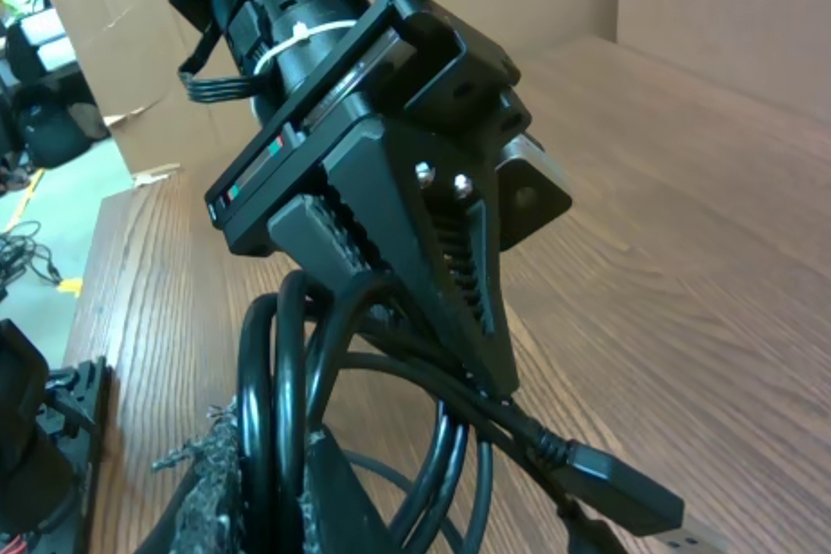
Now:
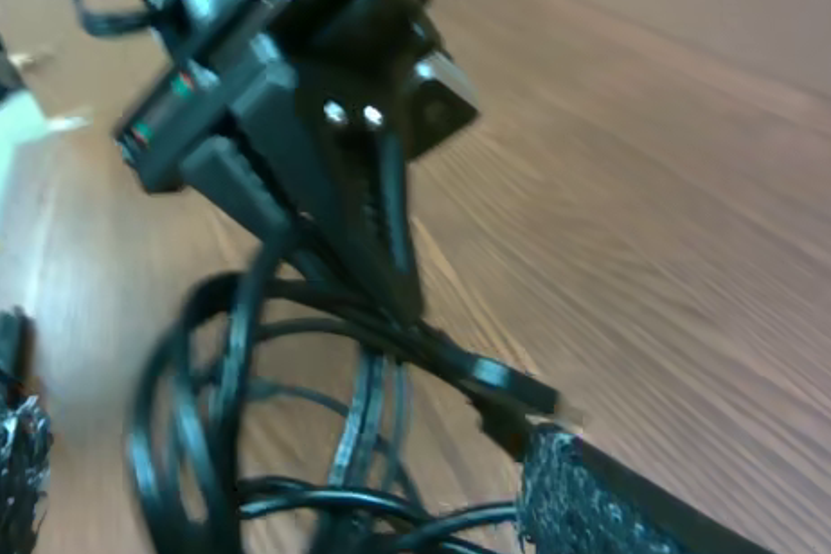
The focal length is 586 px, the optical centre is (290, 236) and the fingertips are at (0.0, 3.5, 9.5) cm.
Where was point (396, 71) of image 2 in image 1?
[484, 141]
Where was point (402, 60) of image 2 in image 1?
[489, 130]
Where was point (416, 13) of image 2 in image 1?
[504, 86]
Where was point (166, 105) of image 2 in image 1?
[258, 167]
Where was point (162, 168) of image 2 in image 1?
[250, 228]
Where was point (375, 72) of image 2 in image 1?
[464, 140]
